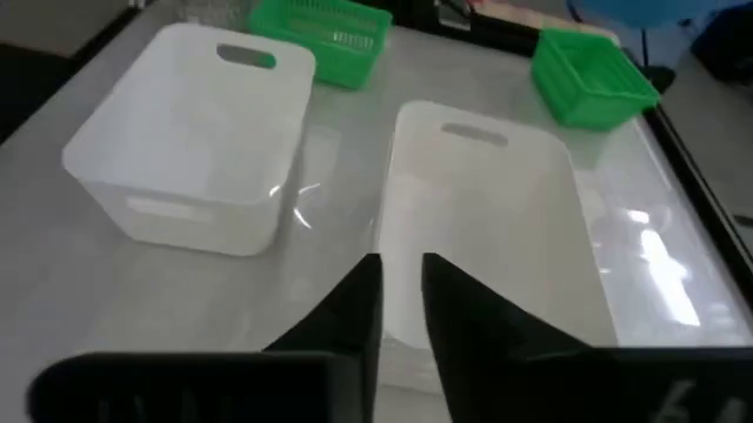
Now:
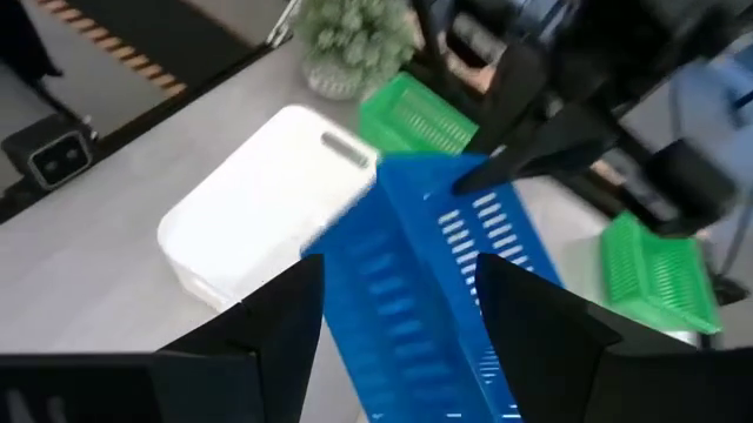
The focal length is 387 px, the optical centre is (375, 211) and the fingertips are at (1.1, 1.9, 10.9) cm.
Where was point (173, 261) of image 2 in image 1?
[97, 185]
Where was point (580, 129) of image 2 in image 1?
out of view
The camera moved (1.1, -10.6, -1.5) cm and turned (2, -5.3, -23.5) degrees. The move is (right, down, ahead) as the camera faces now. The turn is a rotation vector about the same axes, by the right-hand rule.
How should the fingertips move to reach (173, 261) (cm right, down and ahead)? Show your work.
In image 1: (97, 185)
Lens distortion: small
With the camera's turn undone = (97, 185) rotated by (-2, 5.3, 23.5) degrees = (177, 104)
Shift in y = 104 - 261 = -157 px
Pixels from centre = 104 - 211 = -107 px
Depth = (focal length * move down - pixels from centre * move ahead) / shift = (387 * (-10.6) - (-107) * (-1.5)) / (-157) = (-4102.2 - 160.5) / (-157) = -4262.7 / (-157) = 27.2 cm
Right of the camera: about -14.4 cm
Down from the camera: about 3.6 cm
Offset = (right, down, depth) - fingertips = (-14.4, 3.6, 27.2) - (1.1, 1.9, 10.9) = (-15.5, 1.7, 16.3) cm
Would closing now pinch that exact spot? no
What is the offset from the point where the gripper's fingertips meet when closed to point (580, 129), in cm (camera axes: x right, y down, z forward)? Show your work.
In image 1: out of view, so can't triangulate
Depth by eye: about 18.6 cm
Right of the camera: about 10.0 cm
Down from the camera: about -3.9 cm
Offset = (right, down, depth) - fingertips = (10.0, -3.9, 18.6) - (1.1, 1.9, 10.9) = (8.9, -5.8, 7.7) cm
Would closing now pinch that exact spot? no
